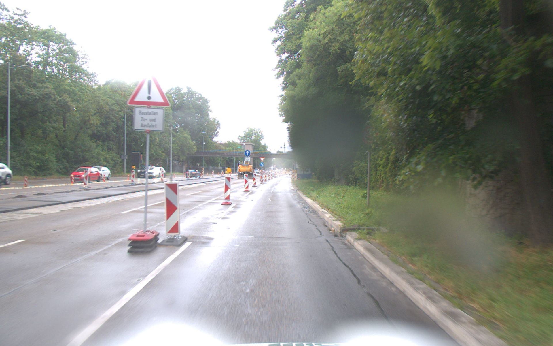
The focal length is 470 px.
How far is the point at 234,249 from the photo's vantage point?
29.9ft

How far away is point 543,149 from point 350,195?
486 inches

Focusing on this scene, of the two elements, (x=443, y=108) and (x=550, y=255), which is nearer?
(x=550, y=255)

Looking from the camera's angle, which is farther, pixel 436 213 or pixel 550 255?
pixel 436 213

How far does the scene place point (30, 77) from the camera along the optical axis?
45371 millimetres

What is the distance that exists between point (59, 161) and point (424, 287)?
56270 mm

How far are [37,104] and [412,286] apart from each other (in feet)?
150

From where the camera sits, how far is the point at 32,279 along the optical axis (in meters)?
6.46

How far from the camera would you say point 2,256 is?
8.04 m

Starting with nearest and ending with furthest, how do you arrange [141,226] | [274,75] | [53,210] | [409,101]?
[409,101]
[141,226]
[53,210]
[274,75]

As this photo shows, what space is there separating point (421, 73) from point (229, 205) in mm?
14175

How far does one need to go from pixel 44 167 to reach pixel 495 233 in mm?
50037

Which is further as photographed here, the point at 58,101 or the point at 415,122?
the point at 58,101

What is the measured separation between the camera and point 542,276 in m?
5.56

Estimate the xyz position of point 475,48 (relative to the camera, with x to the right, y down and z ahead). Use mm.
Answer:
(2859, -1701, 6845)

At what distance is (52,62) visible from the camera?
156ft

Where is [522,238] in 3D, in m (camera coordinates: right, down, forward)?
(4.24, 1.13, 8.16)

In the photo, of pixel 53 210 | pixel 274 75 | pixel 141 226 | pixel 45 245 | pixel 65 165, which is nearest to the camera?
pixel 45 245

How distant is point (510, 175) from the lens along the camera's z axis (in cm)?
929

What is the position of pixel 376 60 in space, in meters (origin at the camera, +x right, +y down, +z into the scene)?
(1.68, -1.84, 8.21)

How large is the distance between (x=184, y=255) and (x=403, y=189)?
41.8ft

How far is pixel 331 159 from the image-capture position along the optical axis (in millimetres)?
39583

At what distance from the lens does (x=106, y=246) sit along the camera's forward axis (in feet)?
30.3
